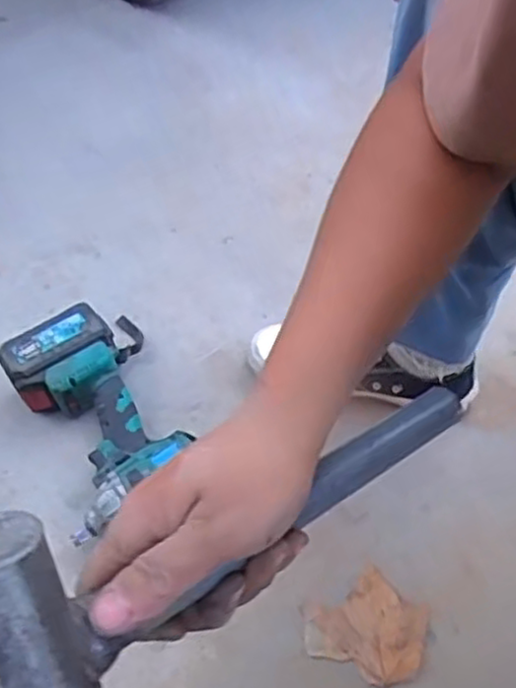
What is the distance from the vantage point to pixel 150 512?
0.297m

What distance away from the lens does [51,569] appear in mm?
253

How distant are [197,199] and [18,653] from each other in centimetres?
85.3

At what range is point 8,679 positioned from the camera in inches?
9.71

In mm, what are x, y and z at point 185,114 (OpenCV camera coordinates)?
(-108, -352, 1162)

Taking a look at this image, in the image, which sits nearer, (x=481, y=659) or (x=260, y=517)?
(x=260, y=517)

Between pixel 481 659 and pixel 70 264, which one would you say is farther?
pixel 70 264

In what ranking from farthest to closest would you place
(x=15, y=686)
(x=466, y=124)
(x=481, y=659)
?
(x=481, y=659) > (x=466, y=124) > (x=15, y=686)

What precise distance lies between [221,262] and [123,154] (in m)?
0.285

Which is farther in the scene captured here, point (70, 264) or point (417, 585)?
point (70, 264)

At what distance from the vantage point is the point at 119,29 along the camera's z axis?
127.9 cm

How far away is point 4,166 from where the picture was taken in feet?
3.693

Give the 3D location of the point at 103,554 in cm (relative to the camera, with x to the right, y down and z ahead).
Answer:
(-6.5, 9.0, 30.4)

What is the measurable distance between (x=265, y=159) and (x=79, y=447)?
525 mm

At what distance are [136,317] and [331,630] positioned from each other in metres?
0.442

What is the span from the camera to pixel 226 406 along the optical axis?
2.693 feet

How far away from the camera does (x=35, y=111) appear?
3.987 feet

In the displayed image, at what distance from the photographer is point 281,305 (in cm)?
89.9

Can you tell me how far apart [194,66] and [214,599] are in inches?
42.32

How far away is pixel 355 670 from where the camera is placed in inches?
24.43

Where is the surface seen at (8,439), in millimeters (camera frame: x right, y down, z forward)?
(-270, 107, 806)

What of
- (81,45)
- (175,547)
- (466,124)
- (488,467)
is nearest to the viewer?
(175,547)

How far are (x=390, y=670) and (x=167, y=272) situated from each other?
0.556 meters
